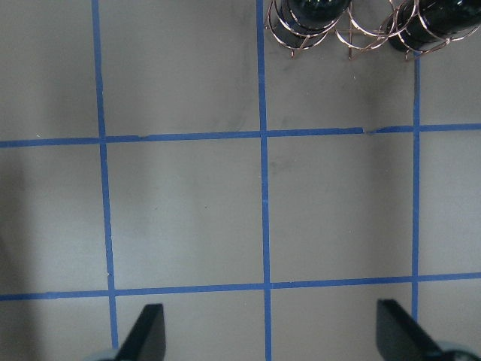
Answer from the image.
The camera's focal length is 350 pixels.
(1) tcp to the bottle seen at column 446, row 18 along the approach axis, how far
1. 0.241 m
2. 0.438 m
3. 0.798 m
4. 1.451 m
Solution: 1.
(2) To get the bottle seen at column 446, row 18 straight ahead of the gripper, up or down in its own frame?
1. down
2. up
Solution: 2.
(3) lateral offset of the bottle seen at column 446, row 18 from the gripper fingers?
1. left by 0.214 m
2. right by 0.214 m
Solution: 2.
